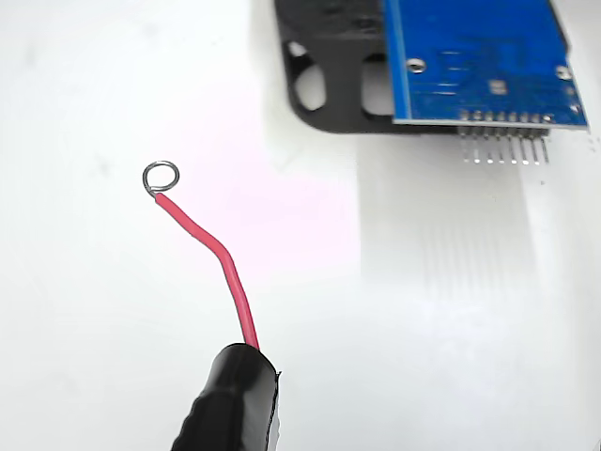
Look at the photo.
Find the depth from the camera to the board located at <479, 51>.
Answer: 28.4 cm.
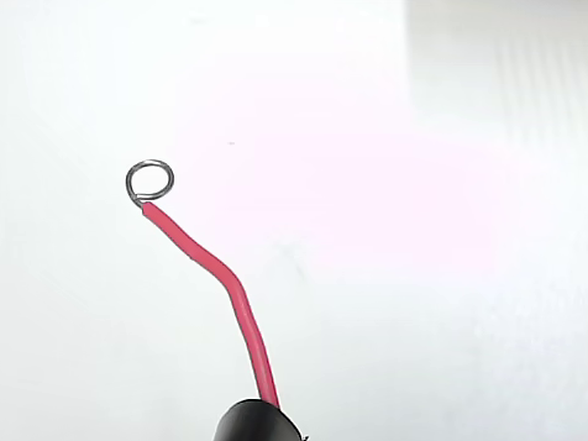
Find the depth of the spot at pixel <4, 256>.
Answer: 27.6 cm.
